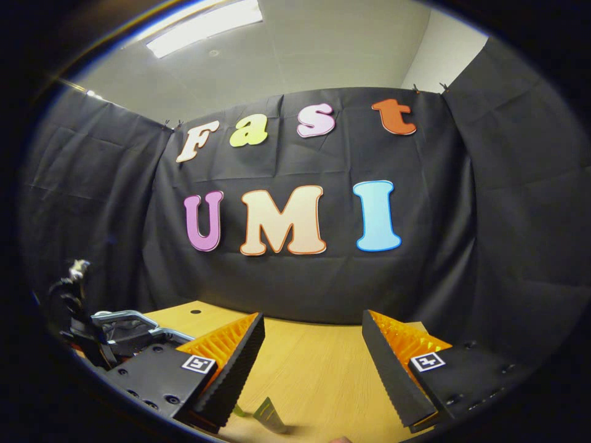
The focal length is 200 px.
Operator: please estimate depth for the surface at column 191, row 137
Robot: 1.091 meters
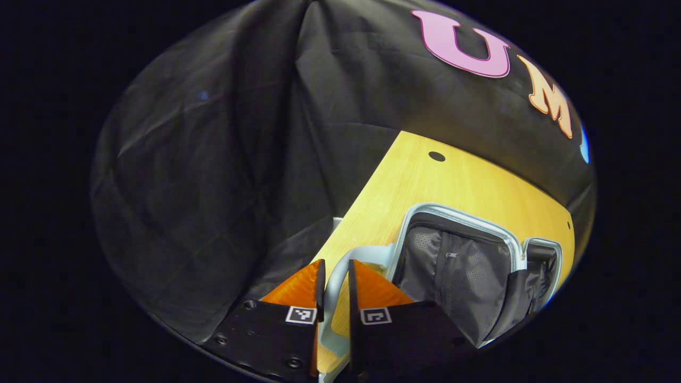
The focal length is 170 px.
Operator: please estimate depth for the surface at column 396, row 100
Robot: 0.431 meters
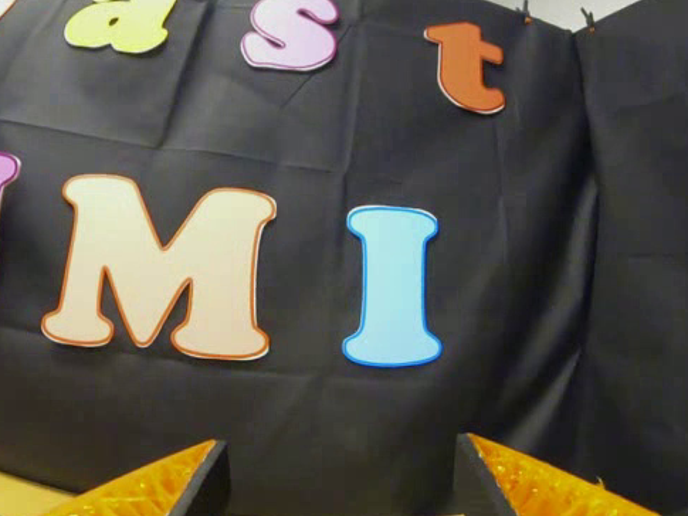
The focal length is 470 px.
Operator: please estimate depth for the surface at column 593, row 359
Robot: 0.843 meters
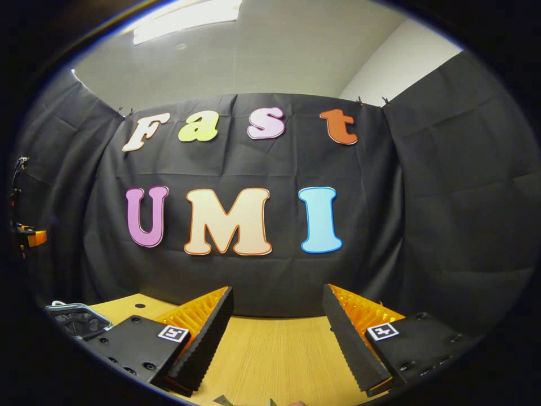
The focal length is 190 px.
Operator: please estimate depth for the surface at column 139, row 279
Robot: 0.619 meters
